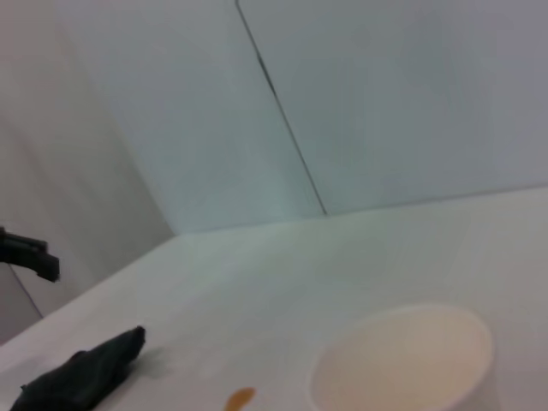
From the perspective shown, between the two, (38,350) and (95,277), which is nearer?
(38,350)

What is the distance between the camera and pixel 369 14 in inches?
20.59

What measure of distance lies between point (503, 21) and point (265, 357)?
348 mm

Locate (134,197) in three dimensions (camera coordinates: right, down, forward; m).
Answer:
(-0.348, -0.024, 1.250)

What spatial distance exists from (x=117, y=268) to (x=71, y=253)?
23.3cm

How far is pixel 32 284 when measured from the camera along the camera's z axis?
1.923m

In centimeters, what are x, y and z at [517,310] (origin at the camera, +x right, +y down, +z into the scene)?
(15.8, 6.8, 34.7)

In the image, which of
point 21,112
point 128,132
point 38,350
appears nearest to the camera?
point 38,350

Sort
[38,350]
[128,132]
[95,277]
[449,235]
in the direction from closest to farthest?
1. [449,235]
2. [38,350]
3. [128,132]
4. [95,277]

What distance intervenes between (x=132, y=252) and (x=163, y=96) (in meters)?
0.677

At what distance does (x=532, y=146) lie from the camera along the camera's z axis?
1.587 ft

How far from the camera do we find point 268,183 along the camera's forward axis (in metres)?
0.740

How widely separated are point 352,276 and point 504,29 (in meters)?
0.257

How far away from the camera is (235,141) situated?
74.2cm

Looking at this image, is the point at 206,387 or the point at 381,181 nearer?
the point at 206,387

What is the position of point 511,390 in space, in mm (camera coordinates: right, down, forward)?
(125, 99, 282)

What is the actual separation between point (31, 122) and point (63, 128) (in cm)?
14.7

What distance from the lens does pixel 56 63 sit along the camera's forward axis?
47.08 inches

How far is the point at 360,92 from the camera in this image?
571 millimetres

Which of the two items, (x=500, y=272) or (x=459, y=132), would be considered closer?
(x=500, y=272)

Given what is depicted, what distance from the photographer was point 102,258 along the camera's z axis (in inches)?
58.86

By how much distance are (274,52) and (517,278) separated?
0.383 m

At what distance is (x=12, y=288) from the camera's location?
1.932m
